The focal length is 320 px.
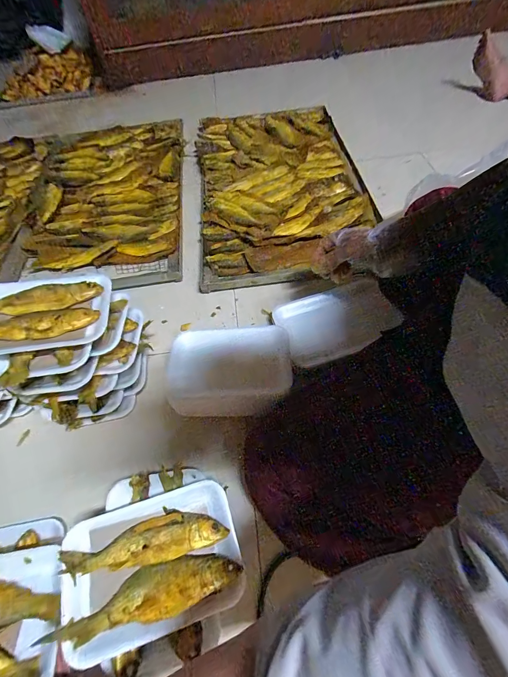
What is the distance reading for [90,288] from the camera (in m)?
0.460

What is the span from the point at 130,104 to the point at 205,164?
2.432ft

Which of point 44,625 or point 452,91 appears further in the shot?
point 452,91

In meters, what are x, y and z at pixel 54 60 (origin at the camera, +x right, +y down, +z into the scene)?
(-0.864, -1.207, 1.406)

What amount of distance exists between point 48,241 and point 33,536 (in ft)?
2.162

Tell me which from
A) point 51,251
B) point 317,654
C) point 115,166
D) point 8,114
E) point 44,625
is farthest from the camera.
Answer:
point 8,114

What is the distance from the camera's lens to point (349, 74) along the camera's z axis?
128.5 cm

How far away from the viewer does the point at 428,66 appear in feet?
3.885

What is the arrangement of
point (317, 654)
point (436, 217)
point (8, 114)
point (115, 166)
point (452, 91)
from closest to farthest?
1. point (317, 654)
2. point (436, 217)
3. point (115, 166)
4. point (452, 91)
5. point (8, 114)

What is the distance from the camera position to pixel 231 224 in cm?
78.6

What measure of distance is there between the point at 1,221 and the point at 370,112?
1352mm

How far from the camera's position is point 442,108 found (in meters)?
1.228

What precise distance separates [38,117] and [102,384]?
158.1cm

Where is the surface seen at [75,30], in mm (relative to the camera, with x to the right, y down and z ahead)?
(-858, -1485, 1563)

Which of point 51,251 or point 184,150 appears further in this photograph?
point 184,150

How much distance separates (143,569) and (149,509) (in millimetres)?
60

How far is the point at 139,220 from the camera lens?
2.749 feet

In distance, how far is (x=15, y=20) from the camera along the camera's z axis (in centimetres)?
139.5

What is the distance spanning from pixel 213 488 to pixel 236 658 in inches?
7.42

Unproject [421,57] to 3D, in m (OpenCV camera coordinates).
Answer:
(0.606, -1.016, 1.172)

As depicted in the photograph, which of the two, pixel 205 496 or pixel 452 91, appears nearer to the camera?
pixel 205 496

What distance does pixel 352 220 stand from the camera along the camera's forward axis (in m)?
0.746

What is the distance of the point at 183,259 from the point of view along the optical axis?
2.464 feet
